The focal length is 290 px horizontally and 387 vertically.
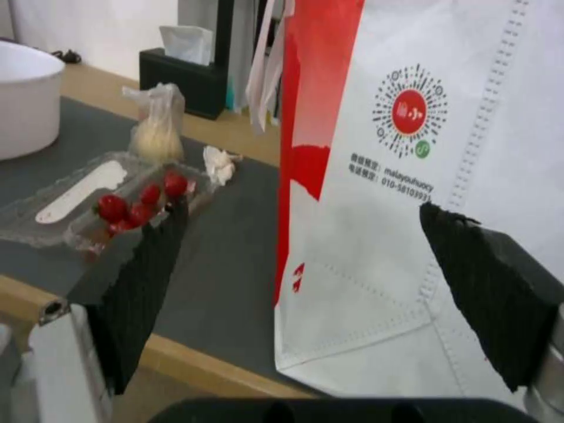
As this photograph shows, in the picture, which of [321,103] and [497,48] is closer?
[497,48]

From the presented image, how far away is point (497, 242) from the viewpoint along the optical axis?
90 mm

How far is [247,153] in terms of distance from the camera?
651mm

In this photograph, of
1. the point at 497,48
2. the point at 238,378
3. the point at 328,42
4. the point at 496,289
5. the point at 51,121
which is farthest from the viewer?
the point at 51,121

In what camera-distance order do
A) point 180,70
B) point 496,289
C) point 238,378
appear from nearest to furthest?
point 496,289, point 238,378, point 180,70

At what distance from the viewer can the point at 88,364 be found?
6.1 centimetres

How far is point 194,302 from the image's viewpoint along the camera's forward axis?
1.023 ft

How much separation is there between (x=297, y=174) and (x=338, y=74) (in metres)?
0.067

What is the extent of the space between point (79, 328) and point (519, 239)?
233mm

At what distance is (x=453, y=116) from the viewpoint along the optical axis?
18.1 cm

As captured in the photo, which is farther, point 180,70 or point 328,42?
point 180,70

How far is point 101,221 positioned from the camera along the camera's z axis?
13.08 inches

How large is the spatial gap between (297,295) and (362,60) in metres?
0.146

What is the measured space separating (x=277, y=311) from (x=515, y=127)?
21.4cm

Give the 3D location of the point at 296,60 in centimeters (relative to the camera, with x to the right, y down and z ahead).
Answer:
(1.3, -9.3, 23.4)

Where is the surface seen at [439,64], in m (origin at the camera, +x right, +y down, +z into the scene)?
(0.098, -0.069, 0.177)

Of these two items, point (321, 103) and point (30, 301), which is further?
point (30, 301)

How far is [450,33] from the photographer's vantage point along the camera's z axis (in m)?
0.172

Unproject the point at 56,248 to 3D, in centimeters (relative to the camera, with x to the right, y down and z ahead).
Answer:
(-25.3, 3.0, 32.3)

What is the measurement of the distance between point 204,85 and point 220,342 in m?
0.586

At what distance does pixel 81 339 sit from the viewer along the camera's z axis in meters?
0.063

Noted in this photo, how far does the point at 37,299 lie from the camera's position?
0.277m

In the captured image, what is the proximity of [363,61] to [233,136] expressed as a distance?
1.812ft
